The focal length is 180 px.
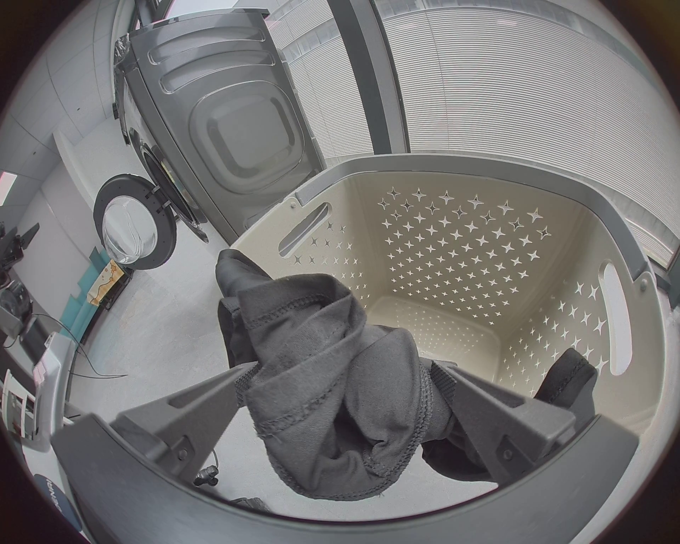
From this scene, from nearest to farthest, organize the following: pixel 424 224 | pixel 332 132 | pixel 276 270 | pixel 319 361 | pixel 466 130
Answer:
pixel 319 361
pixel 276 270
pixel 424 224
pixel 466 130
pixel 332 132

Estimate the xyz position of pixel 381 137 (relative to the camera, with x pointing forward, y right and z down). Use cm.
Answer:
(49.7, 13.0, -42.3)

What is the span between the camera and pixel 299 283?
10.1cm

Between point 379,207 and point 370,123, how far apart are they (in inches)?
15.84

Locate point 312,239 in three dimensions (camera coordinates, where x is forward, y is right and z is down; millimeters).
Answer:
(270, -41, -48)

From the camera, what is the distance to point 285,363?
7.5 cm

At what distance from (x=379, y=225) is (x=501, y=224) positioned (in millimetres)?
195

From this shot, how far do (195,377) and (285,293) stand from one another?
0.70 meters

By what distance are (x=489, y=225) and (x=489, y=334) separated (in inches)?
10.19

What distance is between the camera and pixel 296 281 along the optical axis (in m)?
0.10

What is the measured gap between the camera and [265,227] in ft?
0.69

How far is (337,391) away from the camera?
72 millimetres

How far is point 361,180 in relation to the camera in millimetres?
266

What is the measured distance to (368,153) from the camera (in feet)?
2.26

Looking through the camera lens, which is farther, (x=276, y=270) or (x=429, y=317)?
(x=429, y=317)

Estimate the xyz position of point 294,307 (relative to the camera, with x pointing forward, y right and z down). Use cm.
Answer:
(9.8, -2.5, 1.9)

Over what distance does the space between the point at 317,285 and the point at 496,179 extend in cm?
23.7

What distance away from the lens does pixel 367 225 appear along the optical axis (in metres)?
0.33

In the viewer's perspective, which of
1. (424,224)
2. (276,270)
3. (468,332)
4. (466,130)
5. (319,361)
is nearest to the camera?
(319,361)

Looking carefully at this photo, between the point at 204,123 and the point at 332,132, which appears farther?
the point at 332,132

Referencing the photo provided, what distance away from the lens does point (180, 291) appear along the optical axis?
2.992 ft

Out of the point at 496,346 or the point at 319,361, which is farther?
the point at 496,346

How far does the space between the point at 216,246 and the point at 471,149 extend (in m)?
0.87
